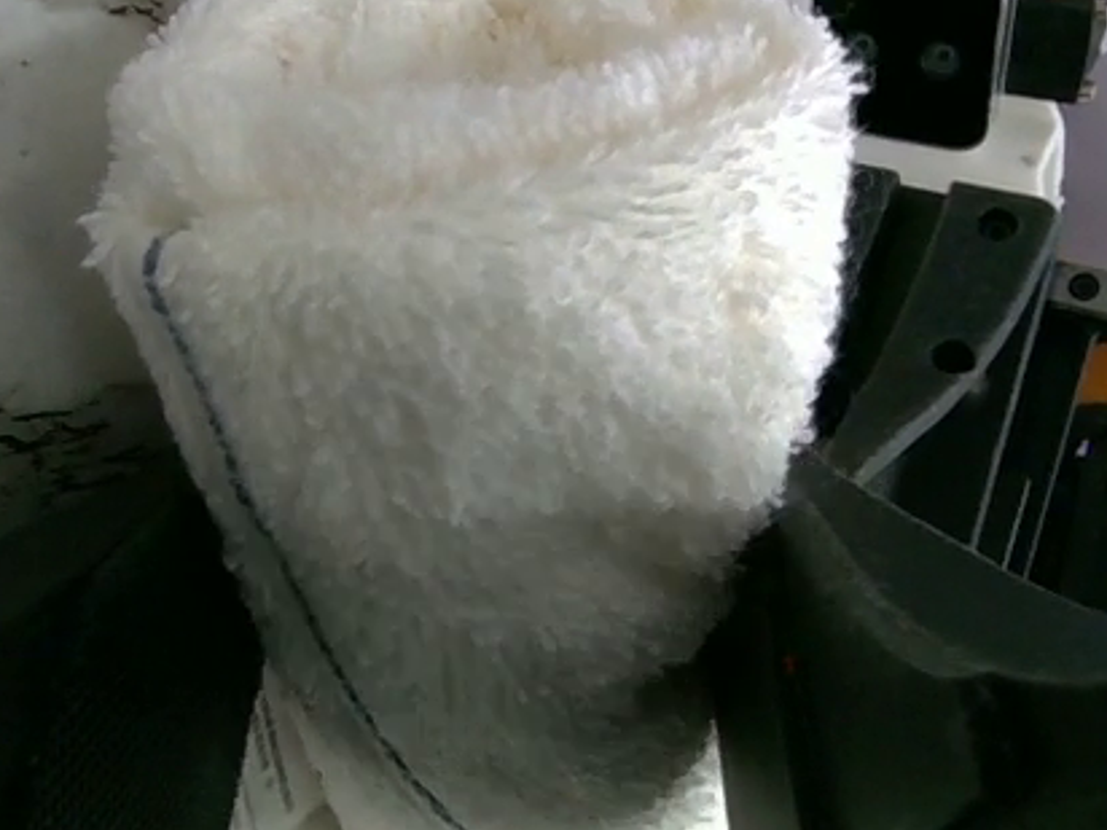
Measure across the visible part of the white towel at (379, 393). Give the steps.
Real size: about 5.7 cm
Edge pixels: (153, 371), (800, 436)
Size in the image = sqrt((800 - 153)^2 + (436 - 371)^2) = 650 px
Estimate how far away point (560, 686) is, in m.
0.108
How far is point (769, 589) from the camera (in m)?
0.100
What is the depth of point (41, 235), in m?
0.117
